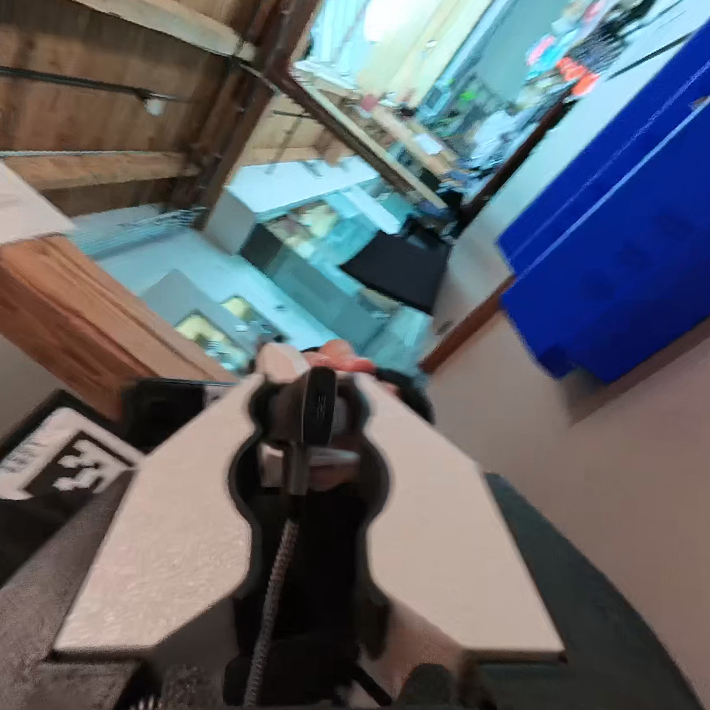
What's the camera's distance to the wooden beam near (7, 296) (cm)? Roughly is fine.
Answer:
87 cm.
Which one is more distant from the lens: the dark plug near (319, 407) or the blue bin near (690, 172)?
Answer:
The blue bin.
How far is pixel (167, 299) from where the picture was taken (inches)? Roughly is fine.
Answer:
169 in.
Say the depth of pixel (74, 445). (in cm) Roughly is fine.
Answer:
76 cm.
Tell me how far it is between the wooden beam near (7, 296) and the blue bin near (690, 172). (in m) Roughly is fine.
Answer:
1.02 m.
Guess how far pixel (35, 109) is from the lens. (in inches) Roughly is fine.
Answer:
131 in.
